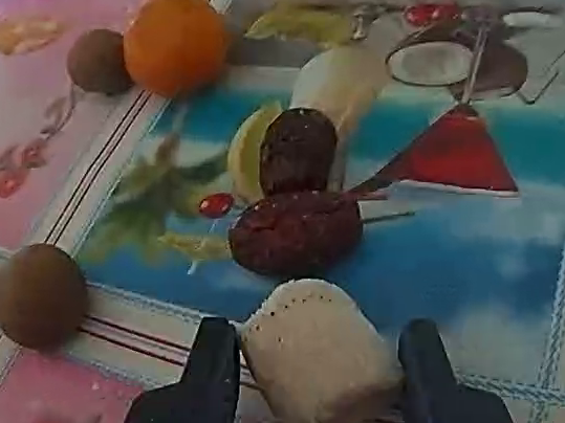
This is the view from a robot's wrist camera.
Which direction, right or left, gets the kiwi over to the pale chunk?
(A) right
(B) left
A
The gripper's maximum opening is 0.06m. Is the pale chunk too wide to go between the fingers?
(A) No
(B) Yes
A
